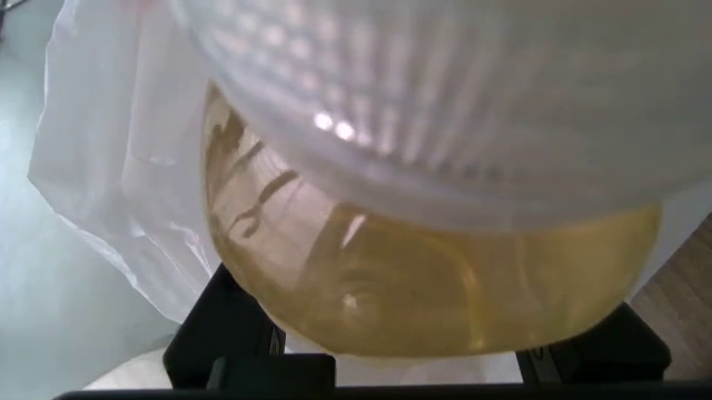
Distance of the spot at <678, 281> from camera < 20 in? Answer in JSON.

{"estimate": true}

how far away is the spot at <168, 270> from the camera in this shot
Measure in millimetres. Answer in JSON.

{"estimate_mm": 133}

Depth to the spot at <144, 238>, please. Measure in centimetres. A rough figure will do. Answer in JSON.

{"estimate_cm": 14}

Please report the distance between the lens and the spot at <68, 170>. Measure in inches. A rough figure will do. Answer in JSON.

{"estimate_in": 6}

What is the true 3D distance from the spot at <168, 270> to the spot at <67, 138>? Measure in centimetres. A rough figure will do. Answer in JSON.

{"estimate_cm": 8}

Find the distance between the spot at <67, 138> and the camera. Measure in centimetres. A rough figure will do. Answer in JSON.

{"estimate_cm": 15}

